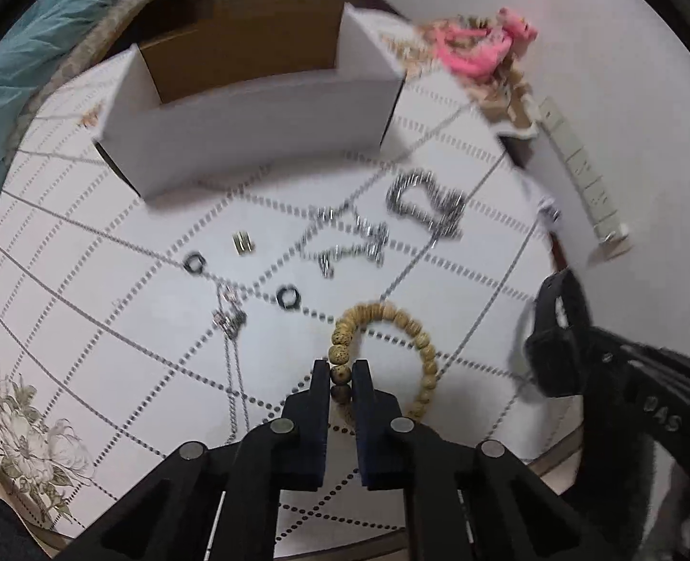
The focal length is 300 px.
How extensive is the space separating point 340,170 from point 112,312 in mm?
183

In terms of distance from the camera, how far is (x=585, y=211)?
55.1cm

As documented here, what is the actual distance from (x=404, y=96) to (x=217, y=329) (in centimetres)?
24.8

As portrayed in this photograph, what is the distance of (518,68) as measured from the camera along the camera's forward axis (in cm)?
56.5

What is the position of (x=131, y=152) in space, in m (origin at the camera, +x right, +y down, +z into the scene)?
(-0.123, -0.076, 0.126)

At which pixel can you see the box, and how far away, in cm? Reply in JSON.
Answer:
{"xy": [264, 124], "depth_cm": 15.1}

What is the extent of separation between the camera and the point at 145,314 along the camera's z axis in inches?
5.93

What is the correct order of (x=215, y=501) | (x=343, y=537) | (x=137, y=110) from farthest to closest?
(x=137, y=110) > (x=343, y=537) > (x=215, y=501)

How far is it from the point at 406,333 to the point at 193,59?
0.274 metres

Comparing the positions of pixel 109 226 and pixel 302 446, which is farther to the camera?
pixel 109 226

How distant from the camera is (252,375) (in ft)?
0.494

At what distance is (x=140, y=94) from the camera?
150mm

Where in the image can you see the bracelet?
(425, 349)

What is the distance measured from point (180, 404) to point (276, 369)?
0.063 m

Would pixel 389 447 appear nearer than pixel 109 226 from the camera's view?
Yes

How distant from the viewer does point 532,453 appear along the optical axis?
0.509 ft

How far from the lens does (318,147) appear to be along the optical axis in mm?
188

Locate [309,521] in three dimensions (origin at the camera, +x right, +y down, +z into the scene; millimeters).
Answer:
(-20, 140, 129)

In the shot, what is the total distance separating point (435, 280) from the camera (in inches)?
7.12

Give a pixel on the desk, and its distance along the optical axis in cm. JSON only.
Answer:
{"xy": [96, 325], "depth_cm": 14.2}
